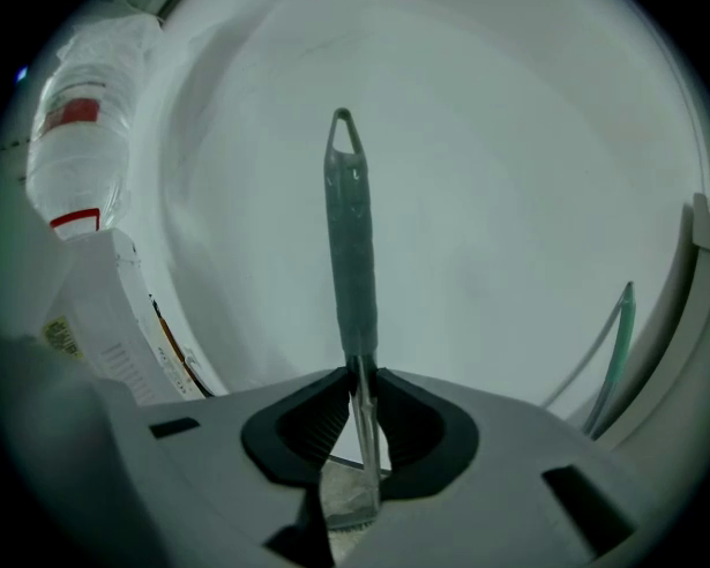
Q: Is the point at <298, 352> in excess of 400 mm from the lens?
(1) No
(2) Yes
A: (1) No
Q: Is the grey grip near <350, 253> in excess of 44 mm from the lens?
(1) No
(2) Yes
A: (2) Yes
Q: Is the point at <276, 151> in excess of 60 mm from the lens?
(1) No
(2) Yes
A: (2) Yes
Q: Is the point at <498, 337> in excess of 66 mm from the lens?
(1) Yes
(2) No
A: (1) Yes
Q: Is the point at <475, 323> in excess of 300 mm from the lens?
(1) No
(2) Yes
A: (1) No
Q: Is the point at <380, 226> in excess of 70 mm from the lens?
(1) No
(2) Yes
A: (2) Yes
